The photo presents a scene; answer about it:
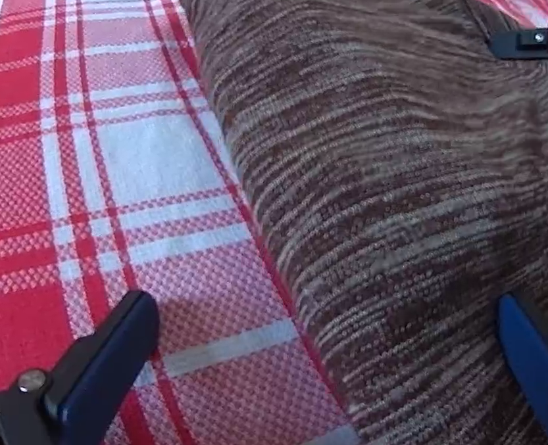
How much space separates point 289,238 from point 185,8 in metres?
0.15

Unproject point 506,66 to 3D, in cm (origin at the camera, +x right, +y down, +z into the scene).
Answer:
(13.4, -8.9, 19.1)

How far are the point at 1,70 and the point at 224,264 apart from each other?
165 mm

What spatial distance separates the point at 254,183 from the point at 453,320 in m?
0.07

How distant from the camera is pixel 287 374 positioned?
0.365ft

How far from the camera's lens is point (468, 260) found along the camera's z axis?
10.4cm

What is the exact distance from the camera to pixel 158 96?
0.579 ft

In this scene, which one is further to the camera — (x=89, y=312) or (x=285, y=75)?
(x=285, y=75)

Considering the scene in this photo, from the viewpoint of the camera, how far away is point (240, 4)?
16.3cm

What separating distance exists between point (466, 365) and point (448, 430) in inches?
0.70

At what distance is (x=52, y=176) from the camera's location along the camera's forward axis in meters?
0.14

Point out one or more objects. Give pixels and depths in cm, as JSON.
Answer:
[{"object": "brown knit garment", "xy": [402, 192], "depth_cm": 11.3}, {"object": "red-and-white plaid bed cover", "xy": [7, 126], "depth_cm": 15.1}]

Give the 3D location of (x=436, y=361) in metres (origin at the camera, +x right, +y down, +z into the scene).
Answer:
(0.039, 0.036, 0.090)

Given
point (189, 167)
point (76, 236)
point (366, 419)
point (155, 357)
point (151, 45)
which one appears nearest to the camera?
point (366, 419)

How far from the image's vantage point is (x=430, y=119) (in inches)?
5.46

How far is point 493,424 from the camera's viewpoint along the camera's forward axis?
0.266 ft

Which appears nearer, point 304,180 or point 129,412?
point 129,412

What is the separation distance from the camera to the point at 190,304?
4.82 inches
